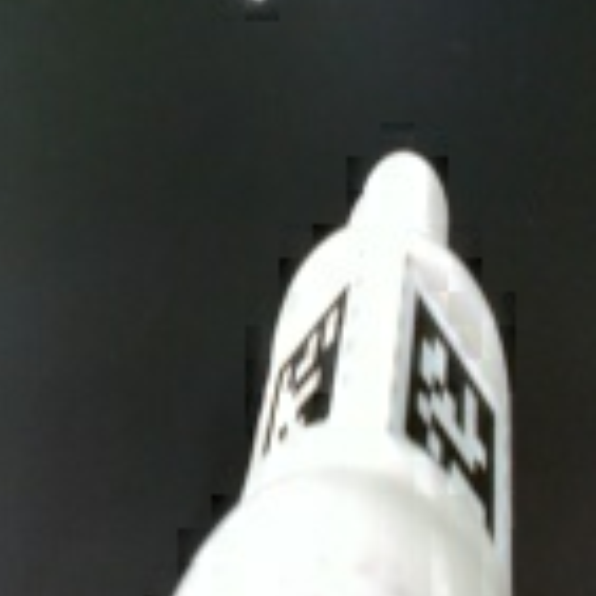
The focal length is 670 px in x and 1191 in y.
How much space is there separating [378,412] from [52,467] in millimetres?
85

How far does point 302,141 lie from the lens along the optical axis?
0.20 metres

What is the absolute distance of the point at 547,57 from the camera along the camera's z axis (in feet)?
0.72

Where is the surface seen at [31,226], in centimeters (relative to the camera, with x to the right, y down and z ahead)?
(-7.4, -1.1, 18.1)

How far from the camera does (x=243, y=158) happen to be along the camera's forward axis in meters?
0.20

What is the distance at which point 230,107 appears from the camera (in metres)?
0.20

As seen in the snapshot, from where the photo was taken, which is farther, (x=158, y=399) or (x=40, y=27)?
(x=40, y=27)

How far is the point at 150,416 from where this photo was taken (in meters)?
0.16

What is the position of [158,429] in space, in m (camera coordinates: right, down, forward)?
(-0.033, 0.018, 0.157)

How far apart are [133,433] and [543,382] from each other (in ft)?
0.33

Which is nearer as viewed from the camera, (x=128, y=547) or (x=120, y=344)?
(x=128, y=547)

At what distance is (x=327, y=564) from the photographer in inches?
3.20

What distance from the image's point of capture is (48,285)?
17.3cm

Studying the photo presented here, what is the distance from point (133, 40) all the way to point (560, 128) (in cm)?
13.3

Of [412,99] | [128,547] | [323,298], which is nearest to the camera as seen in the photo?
[323,298]

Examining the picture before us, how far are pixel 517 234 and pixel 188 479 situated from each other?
0.323ft

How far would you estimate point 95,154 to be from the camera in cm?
19.4

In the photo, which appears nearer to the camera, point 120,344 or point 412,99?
point 120,344

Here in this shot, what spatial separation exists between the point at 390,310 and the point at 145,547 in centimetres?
6.5

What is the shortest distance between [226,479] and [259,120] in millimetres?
73

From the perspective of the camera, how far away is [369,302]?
0.12 meters

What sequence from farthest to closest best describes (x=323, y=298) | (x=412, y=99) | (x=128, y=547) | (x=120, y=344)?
1. (x=412, y=99)
2. (x=120, y=344)
3. (x=128, y=547)
4. (x=323, y=298)

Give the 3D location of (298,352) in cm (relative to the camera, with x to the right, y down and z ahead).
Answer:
(0.0, 0.5, 10.1)
